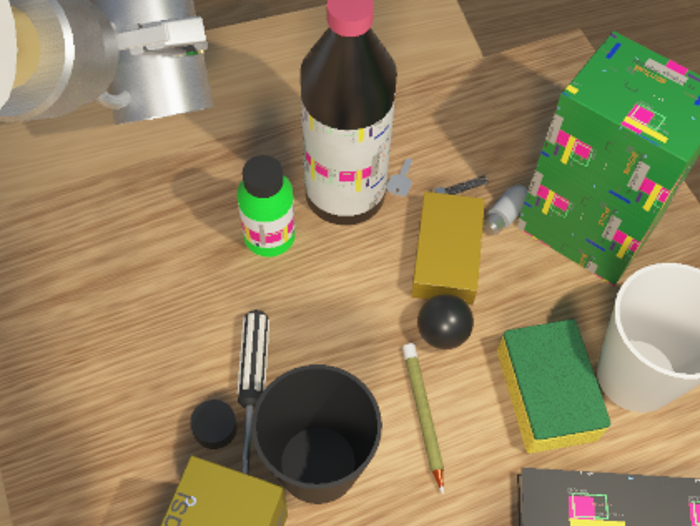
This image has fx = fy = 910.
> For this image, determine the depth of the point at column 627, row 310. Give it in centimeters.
Close to 66 centimeters.
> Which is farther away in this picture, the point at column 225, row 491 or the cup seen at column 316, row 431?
The cup seen at column 316, row 431, by depth.
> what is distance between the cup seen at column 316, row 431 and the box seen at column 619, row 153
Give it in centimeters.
About 29 centimeters apart.
